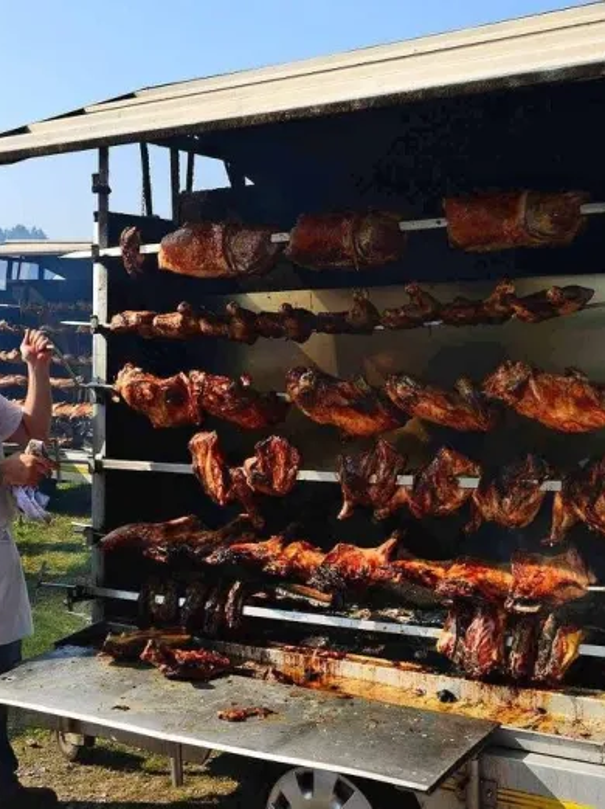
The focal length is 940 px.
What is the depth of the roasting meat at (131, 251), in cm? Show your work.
Opposite edges: (128, 227), (135, 276)
Physical size ≈ 24.5 cm
Size in pixels = sqrt((135 - 128)^2 + (276 - 227)^2) = 49 px
Distance = focal length * physical size / size in pixels = 940 * 24.5 / 49 = 470.0 cm
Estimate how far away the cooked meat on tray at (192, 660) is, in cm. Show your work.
Opposite edges: (140, 654), (233, 668)
Physical size ≈ 40.9 cm
Size in pixels = sqrt((233 - 140)^2 + (668 - 654)^2) = 94 px
Distance = focal length * physical size / size in pixels = 940 * 40.9 / 94 = 409.0 cm
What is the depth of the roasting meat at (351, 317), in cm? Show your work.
Opposite edges: (316, 314), (379, 314)
Physical size ≈ 29.4 cm
Size in pixels = 379 - 316 = 63 px
Distance = focal length * physical size / size in pixels = 940 * 29.4 / 63 = 438.7 cm
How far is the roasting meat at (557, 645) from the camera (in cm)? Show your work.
Opposite edges: (553, 614), (540, 683)
Physical size ≈ 27.5 cm
Size in pixels = sqrt((553 - 540)^2 + (683 - 614)^2) = 70 px
Distance = focal length * physical size / size in pixels = 940 * 27.5 / 70 = 369.3 cm
